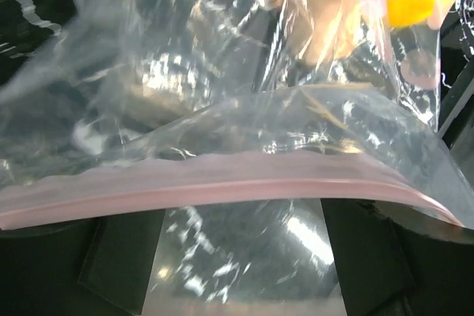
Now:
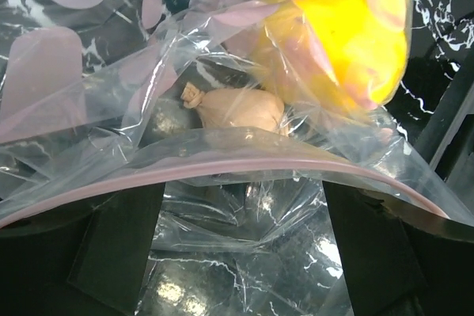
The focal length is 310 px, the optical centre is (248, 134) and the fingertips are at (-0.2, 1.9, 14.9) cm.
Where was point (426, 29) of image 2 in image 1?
[456, 14]
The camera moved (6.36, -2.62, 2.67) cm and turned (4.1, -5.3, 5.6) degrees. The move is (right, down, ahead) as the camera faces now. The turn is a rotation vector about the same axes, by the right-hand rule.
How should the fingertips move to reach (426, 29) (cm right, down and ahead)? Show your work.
Match in image 1: (456, 14)
Lens distortion: small
Without the rotation = (456, 14) rotated by (-4.1, 5.3, -5.6) degrees = (481, 10)
Disparity in x = 481 - 426 = 55 px
Pixels from centre = 481 - 248 = 233 px
Depth = (focal length * move right - pixels from centre * move ahead) / disparity = (310 * 6.36 - 233 * 2.67) / 55 = (1971.6 - 622.11) / 55 = 1349.49 / 55 = 24.5 cm
Right of the camera: about 14.3 cm
Down from the camera: about -8.4 cm
Offset = (right, down, depth) - fingertips = (14.3, -8.4, 24.5) - (-0.2, 1.9, 14.9) = (14.5, -10.3, 9.6) cm
Between the fingers? no
